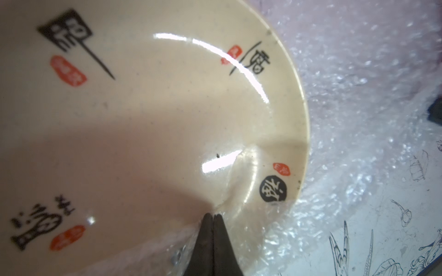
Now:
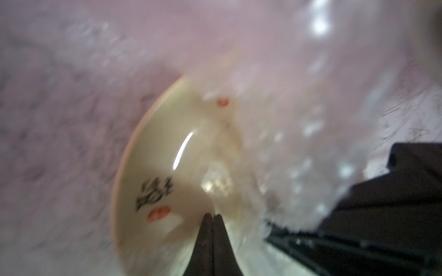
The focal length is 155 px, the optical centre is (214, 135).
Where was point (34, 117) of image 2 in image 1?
out of view
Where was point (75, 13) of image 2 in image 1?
out of view
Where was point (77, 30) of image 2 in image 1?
out of view
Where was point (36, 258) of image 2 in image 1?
out of view
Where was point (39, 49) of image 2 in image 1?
out of view
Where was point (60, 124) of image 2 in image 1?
out of view
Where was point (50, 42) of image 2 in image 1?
out of view
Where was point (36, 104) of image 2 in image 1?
out of view
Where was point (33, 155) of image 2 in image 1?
out of view
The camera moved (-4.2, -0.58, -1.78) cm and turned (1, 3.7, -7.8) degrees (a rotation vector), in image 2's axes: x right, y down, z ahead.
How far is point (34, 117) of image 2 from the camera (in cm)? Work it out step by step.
Same point in image 1: out of view, so can't triangulate
Depth by eye ≈ 6.7 cm
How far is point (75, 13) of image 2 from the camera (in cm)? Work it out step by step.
Same point in image 1: out of view, so can't triangulate
Depth by eye ≈ 6.6 cm
